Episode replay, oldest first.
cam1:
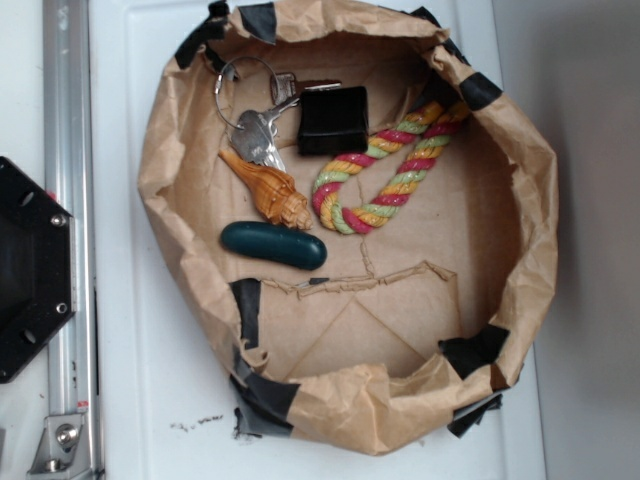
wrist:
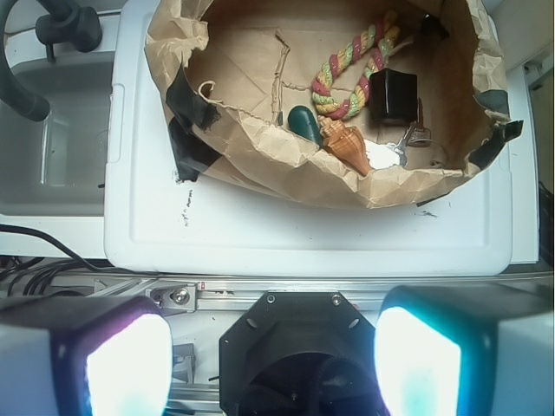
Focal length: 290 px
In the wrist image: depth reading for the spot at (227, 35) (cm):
28.8
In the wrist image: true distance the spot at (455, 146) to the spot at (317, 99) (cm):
13.8
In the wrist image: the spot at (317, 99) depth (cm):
27.8
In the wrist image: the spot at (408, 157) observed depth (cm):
27.9
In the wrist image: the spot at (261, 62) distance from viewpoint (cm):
28.6
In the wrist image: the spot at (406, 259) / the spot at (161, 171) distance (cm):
25.8
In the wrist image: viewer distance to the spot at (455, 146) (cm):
25.9
